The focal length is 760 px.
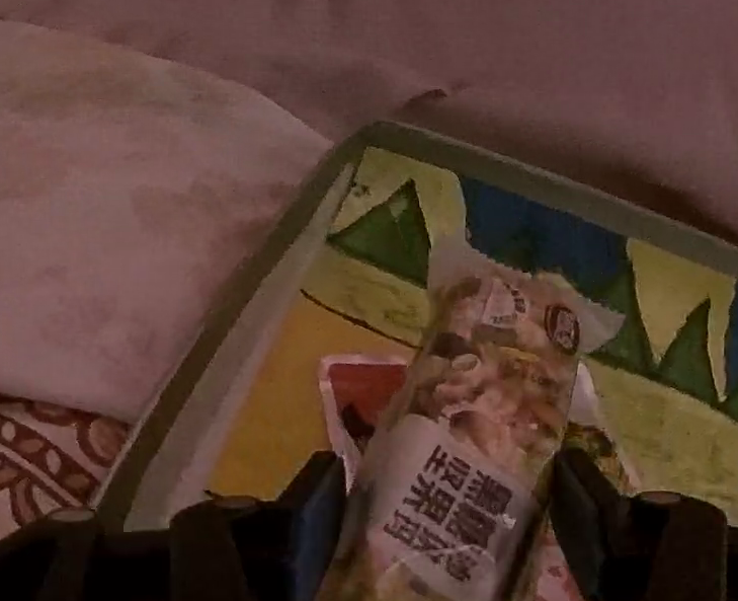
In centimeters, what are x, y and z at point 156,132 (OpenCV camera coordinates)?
(-8.4, -6.5, 28.1)

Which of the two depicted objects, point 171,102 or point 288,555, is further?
point 171,102

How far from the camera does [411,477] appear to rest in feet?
0.439

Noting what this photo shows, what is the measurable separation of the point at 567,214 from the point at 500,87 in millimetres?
140

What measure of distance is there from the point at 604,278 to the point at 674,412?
0.067 metres

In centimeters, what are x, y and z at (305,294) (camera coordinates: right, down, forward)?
(-2.2, -0.2, 26.0)

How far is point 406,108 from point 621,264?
0.493 ft

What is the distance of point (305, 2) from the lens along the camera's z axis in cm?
44.1

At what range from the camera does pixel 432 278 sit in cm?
28.8

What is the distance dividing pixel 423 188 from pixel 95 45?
0.163 meters

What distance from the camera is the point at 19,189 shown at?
0.241 meters

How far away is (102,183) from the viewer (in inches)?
9.95

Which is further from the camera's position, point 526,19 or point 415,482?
point 526,19

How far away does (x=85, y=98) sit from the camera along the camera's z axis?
0.286m

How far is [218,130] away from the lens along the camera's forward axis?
11.47 inches

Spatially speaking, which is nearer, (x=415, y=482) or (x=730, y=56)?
(x=415, y=482)

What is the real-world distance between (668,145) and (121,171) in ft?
0.993

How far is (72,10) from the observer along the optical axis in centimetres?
36.2

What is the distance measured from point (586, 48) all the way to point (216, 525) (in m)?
0.398

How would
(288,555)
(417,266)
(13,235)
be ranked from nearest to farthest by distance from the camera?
(288,555) < (13,235) < (417,266)

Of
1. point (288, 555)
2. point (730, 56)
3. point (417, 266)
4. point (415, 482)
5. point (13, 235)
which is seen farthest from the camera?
point (730, 56)

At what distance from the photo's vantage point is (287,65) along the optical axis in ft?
1.305

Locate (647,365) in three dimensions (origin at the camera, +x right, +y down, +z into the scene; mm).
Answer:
(109, 26, 279)
